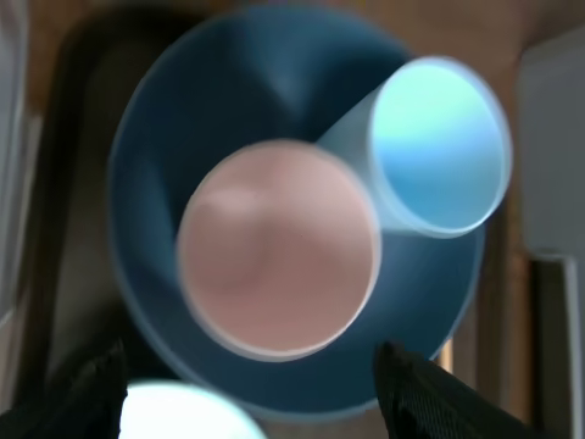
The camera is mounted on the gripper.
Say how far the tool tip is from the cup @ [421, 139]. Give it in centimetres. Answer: 15.5 centimetres
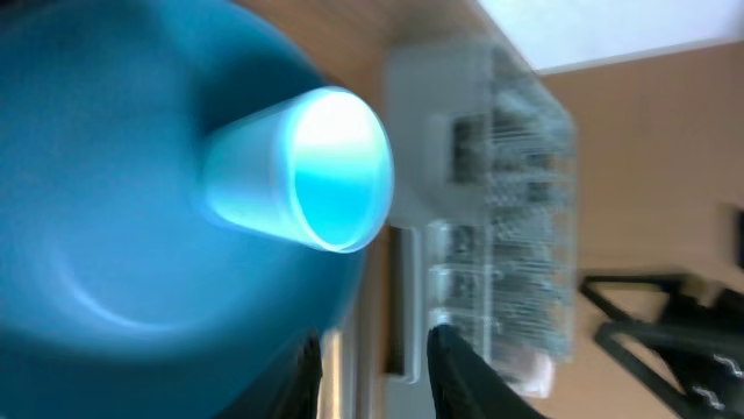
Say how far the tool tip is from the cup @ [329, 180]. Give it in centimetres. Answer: 13.3 centimetres
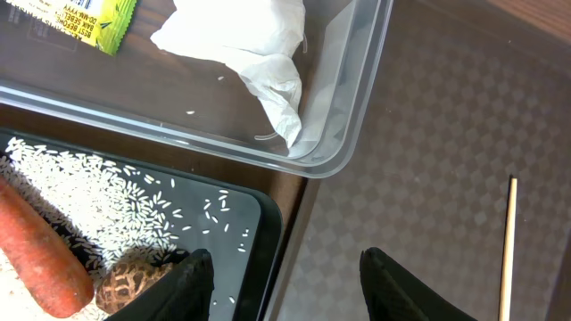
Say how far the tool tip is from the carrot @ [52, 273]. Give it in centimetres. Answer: 17.0 centimetres
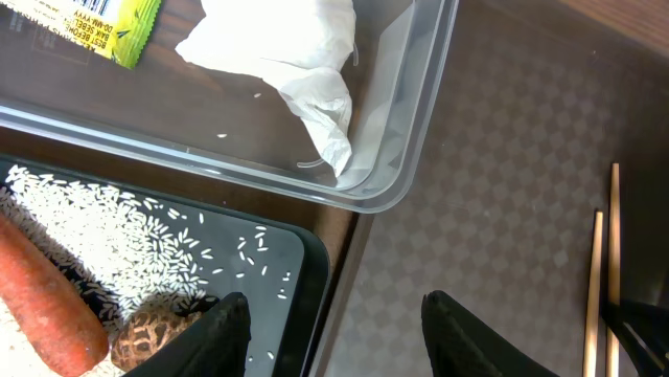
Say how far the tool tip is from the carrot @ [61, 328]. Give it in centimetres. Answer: 17.1 centimetres
